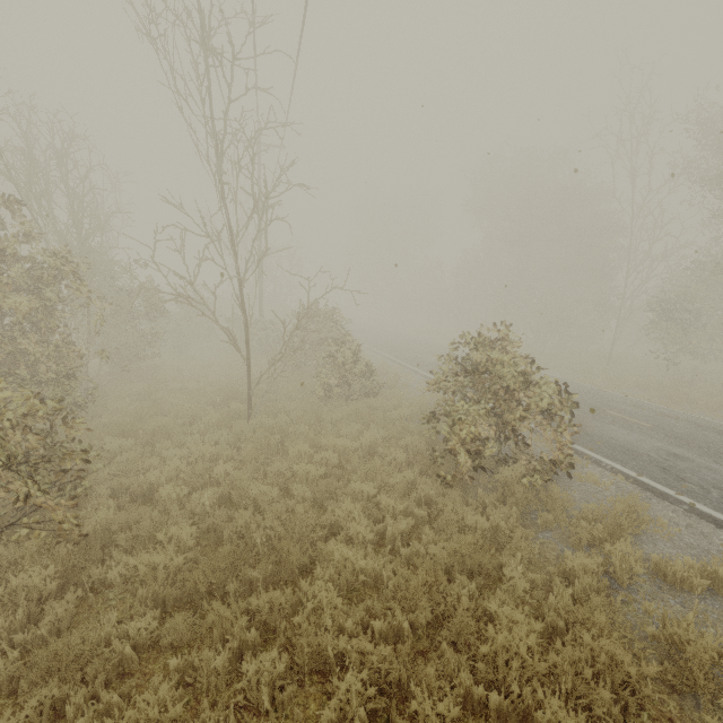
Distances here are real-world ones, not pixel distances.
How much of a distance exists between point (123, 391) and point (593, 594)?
12790 millimetres

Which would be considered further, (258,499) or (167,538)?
(258,499)

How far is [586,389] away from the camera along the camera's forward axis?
53.4 ft

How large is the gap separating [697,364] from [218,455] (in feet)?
107

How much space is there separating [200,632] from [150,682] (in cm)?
66

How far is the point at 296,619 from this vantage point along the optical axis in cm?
398

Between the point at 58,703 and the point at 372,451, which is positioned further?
the point at 372,451

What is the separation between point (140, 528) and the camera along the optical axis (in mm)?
5145

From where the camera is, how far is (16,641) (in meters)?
3.85

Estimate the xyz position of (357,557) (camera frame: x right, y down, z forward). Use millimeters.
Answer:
(-55, 2741, 5055)

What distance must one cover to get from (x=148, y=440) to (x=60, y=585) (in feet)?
15.3

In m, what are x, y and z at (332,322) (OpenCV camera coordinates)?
(-1.24, -1.68, 15.59)

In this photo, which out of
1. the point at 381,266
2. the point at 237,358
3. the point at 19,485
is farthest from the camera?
the point at 381,266

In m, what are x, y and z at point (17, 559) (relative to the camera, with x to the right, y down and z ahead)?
(-4.33, 2.50, 4.55)

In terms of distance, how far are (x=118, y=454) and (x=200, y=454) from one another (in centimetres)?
188

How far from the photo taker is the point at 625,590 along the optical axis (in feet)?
16.5

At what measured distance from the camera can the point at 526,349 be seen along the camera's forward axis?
29.2 m

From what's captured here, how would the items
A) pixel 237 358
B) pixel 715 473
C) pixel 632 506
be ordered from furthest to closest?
pixel 237 358
pixel 715 473
pixel 632 506

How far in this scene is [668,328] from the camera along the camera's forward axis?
1752 cm

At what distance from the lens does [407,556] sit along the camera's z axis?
5.54 m

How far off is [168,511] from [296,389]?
7918 mm

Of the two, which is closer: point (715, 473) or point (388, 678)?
point (388, 678)
